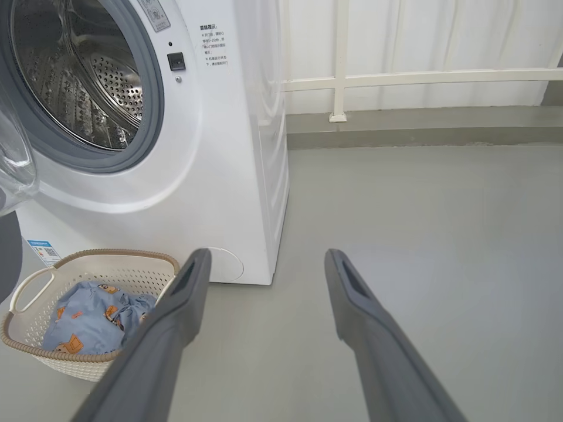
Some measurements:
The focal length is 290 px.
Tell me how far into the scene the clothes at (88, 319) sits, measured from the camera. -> 478 mm
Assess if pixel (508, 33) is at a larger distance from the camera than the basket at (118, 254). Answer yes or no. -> Yes
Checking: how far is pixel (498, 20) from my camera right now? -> 985 mm
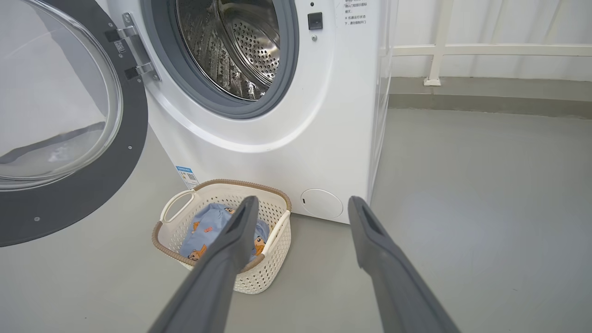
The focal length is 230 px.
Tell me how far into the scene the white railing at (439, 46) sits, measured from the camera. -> 934 mm
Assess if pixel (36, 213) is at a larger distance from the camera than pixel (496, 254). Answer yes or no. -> No
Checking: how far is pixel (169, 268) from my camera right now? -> 570 mm
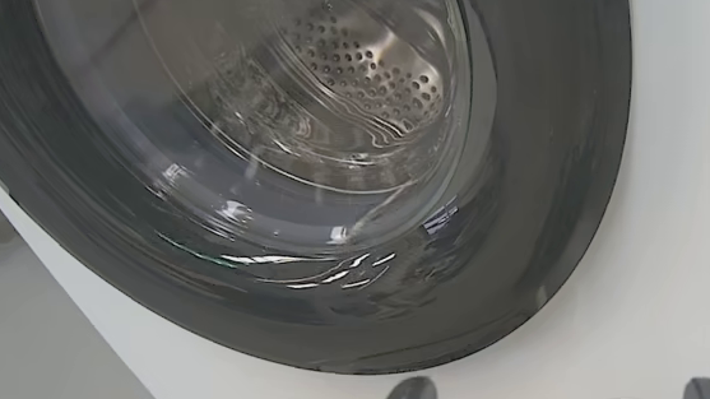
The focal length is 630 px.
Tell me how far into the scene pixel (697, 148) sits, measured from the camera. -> 352 mm
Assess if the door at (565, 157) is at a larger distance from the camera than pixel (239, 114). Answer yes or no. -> No
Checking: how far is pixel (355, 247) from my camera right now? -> 486 mm
